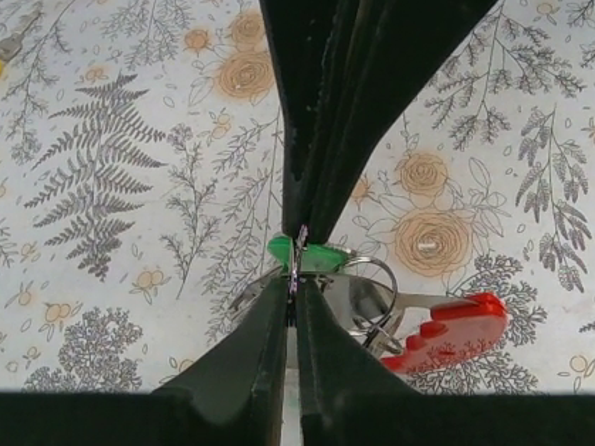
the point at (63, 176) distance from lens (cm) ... 37.0
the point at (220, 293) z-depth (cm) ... 30.7
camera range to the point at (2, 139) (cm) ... 39.8
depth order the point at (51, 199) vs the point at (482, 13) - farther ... point at (51, 199)
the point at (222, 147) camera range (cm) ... 35.0
